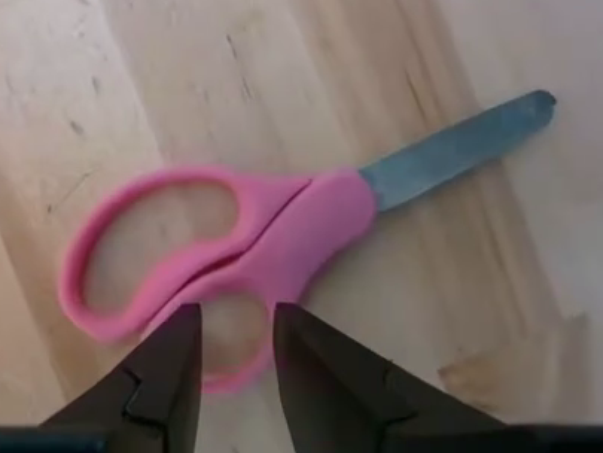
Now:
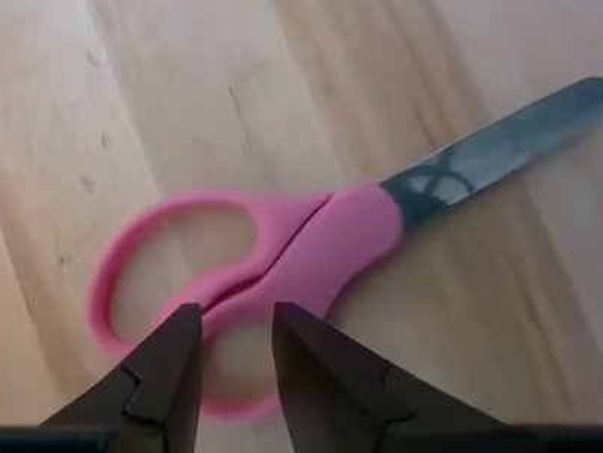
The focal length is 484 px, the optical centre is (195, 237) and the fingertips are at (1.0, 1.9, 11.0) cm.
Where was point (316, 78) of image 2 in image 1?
[313, 31]
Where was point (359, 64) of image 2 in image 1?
[355, 23]
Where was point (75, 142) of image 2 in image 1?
[63, 83]
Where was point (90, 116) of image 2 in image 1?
[79, 57]
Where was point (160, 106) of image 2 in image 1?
[155, 50]
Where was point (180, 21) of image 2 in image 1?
out of view
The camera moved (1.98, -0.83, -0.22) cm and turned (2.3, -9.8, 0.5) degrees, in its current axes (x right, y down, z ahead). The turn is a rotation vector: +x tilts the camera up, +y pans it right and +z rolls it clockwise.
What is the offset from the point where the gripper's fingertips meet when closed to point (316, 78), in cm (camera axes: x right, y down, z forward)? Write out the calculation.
In image 1: (313, 31)
Lens distortion: small
Corrected for the turn = (313, 31) rotated by (-2.3, 9.8, -0.5) degrees = (401, 41)
Parallax in x = 401 − 316 = 85 px
Pixels from centre = 401 − 195 = 206 px
Depth = (focal length × move right − pixels from centre × move ahead) ÷ parallax = (484 × 1.98 − 206 × (-0.22)) ÷ 85 = (958.32 − (-45.32)) ÷ 85 = 1003.64 ÷ 85 = 11.8 cm
Right of the camera = (x − centre x) × depth ÷ focal length = (316 − 195) × 11.8 ÷ 484 = 3.0 cm
Down from the camera = (y − centre y) × depth ÷ focal length = (78 − 237) × 11.8 ÷ 484 = -3.9 cm
Offset = (right, down, depth) − fingertips = (3.0, -3.9, 11.8) − (1.0, 1.9, 11.0) = (2.0, -5.8, 0.8) cm
Between the fingers? no
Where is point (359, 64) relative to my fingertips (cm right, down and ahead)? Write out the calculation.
In image 1: (355, 23)
Lens distortion: small
Corrected for the turn = (355, 23) rotated by (-2.3, 9.8, -0.5) degrees = (448, 29)
Parallax in x = 448 − 359 = 89 px
Pixels from centre = 448 − 195 = 253 px
Depth = (focal length × move right − pixels from centre × move ahead) ÷ parallax = (484 × 1.98 − 253 × (-0.22)) ÷ 89 = (958.32 − (-55.66)) ÷ 89 = 1013.98 ÷ 89 = 11.4 cm
Right of the camera = (x − centre x) × depth ÷ focal length = (359 − 195) × 11.4 ÷ 484 = 3.9 cm
Down from the camera = (y − centre y) × depth ÷ focal length = (64 − 237) × 11.4 ÷ 484 = -4.1 cm
Offset = (right, down, depth) − fingertips = (3.9, -4.1, 11.4) − (1.0, 1.9, 11.0) = (2.9, -6.0, 0.4) cm
Between the fingers? no
